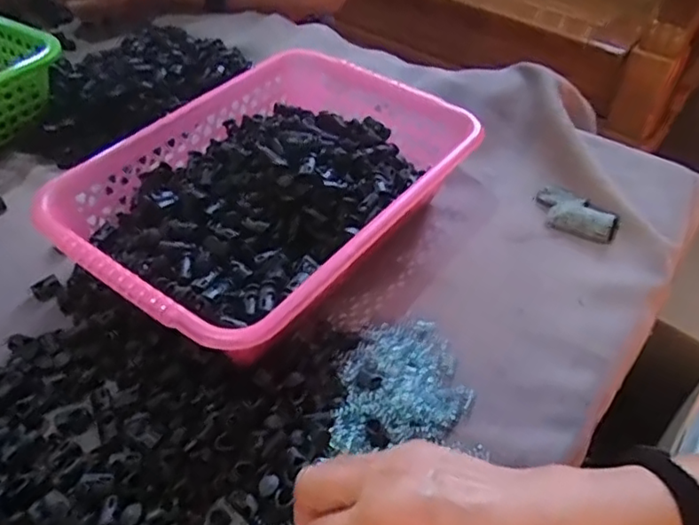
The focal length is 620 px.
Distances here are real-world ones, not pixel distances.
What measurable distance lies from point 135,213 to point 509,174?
343 millimetres

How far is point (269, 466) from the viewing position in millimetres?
362

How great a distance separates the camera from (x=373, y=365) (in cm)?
41.5

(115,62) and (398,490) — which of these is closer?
(398,490)

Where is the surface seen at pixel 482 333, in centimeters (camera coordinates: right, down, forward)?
(9.7, 5.2, 45.3)

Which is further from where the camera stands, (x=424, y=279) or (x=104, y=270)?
(x=424, y=279)

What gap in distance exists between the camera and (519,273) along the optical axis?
49.8 cm

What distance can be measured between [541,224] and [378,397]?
239 mm

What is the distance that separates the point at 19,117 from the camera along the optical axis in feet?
1.920

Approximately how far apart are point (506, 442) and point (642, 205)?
285 mm

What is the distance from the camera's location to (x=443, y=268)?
0.503 m

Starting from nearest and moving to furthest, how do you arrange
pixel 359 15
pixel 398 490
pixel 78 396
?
pixel 398 490
pixel 78 396
pixel 359 15

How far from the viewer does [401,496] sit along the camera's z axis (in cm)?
28.2

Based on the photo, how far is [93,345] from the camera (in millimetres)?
421

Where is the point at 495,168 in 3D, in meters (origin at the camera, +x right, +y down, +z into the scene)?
(0.141, -0.091, 0.599)

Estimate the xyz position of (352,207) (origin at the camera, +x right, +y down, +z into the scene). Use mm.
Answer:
(2, -41, 469)

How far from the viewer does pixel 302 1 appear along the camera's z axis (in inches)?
33.40

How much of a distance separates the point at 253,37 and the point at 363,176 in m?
0.363

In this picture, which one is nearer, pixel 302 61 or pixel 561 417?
pixel 561 417

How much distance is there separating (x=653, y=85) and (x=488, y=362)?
1087mm

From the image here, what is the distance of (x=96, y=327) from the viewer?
1.403 feet

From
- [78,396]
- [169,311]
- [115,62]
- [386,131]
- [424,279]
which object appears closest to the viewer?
[169,311]

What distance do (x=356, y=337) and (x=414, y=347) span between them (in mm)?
42
